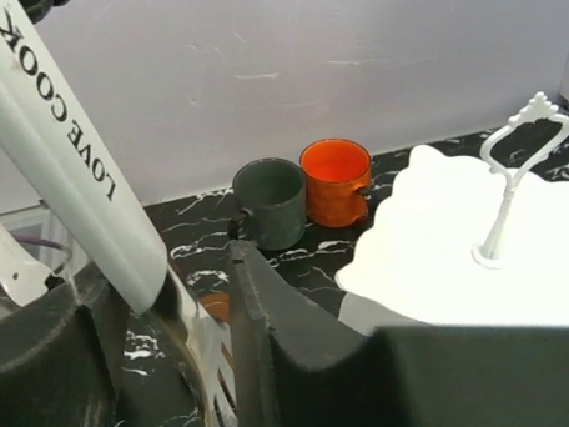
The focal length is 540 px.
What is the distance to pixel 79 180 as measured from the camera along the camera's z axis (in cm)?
8.6

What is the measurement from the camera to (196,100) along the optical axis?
74.6cm

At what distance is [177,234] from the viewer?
0.739 meters

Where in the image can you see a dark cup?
(271, 202)

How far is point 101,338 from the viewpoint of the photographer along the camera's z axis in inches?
4.04

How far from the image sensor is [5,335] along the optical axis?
77 mm

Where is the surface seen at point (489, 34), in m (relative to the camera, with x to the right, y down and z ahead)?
(0.289, -0.256, 0.805)

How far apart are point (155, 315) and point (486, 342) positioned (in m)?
0.092

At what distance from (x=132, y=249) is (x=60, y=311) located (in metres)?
0.020

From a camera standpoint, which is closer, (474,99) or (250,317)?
(250,317)

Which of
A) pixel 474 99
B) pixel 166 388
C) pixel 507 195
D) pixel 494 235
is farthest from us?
pixel 474 99

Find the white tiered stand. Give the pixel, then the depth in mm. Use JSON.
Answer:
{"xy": [524, 250], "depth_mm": 358}

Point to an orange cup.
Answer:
[336, 181]

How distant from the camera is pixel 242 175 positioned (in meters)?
0.688

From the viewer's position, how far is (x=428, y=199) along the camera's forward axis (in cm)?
38.7

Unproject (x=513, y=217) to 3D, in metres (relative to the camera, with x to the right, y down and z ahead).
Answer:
(0.146, 0.002, 0.376)

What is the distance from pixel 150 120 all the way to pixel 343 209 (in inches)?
11.61

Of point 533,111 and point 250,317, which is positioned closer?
point 250,317

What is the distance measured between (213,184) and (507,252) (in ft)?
1.845

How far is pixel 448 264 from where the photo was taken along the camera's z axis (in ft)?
1.155
